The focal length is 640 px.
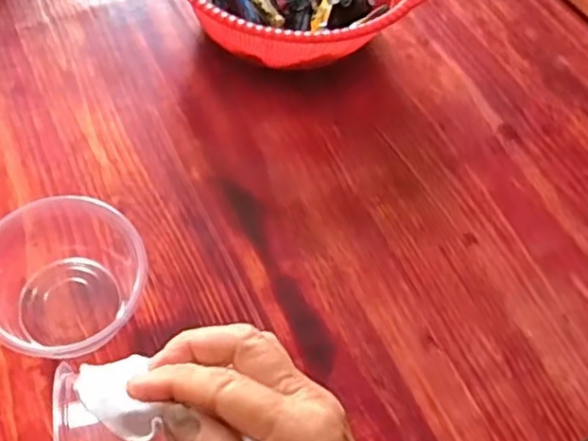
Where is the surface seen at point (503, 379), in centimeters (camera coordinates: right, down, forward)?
(14.4, 11.0, 49.7)

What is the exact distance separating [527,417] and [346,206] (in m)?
0.197

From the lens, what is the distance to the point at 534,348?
51.5 cm

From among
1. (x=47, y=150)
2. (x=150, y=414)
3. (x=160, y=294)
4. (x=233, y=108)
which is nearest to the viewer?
(x=150, y=414)

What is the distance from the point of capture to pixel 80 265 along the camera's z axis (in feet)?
1.578

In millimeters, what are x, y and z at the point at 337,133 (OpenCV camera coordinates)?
(36, -78, 587)

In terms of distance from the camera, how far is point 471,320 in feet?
1.696

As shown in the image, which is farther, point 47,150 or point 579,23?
point 579,23

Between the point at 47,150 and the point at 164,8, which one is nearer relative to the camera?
the point at 47,150

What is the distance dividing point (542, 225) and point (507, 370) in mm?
135

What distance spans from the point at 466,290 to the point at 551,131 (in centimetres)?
19.2

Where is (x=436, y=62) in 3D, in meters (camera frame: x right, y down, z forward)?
(0.135, -0.155, 0.651)

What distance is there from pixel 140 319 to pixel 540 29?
1.634 ft

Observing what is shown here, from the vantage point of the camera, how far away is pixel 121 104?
56.7cm

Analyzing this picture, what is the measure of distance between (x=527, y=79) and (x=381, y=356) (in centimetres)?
33.4

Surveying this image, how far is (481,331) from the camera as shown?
514 mm

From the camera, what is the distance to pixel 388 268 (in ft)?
1.729

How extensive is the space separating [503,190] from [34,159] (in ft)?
1.314

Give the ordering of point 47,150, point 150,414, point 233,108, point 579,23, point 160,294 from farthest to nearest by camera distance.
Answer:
point 579,23, point 233,108, point 47,150, point 160,294, point 150,414

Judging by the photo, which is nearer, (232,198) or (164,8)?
(232,198)

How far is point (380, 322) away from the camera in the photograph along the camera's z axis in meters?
0.503

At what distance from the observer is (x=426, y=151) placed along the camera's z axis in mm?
593

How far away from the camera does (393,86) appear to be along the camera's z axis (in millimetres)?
629
